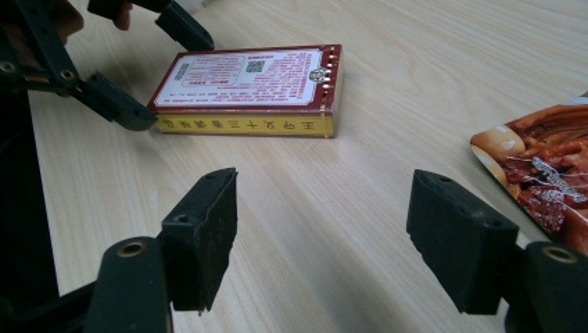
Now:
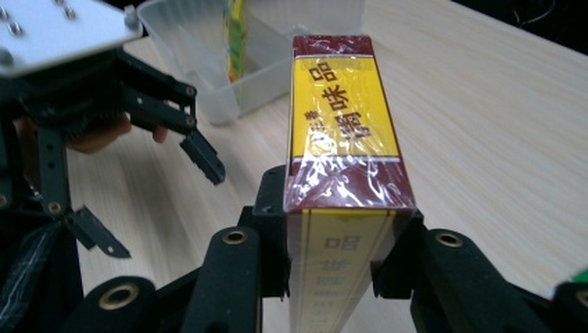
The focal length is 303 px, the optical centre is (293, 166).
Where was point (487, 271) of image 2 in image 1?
on the gripper
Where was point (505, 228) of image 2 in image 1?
[516, 50]
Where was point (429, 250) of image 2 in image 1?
on the gripper
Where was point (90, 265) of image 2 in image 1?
[52, 155]
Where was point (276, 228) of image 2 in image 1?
moved
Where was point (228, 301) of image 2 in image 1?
on the gripper
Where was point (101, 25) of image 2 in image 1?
out of view
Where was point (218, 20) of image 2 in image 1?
out of view
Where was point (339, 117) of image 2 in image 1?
out of view
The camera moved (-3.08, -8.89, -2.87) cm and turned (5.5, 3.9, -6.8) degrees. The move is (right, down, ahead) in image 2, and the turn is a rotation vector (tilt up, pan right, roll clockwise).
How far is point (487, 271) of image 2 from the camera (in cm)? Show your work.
Match in image 1: it moves with the camera, so can't triangulate
Estimated depth ≈ 5.8 cm
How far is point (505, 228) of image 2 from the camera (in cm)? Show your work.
Match in image 1: (516, 50)
Lens distortion: small
Corrected for the turn = (516, 50) rotated by (-5.5, -3.9, 6.8) degrees = (490, 110)
Parallax in y = 110 − 228 = -118 px
Pixels from centre = 110 − 166 = -56 px
Depth = (focal length × move down − pixels from centre × move ahead) / parallax = (303 × (-8.89) − (-56) × (-2.87)) / (-118) = (-2693.67 − 160.72) / (-118) = -2854.39 / (-118) = 24.2 cm
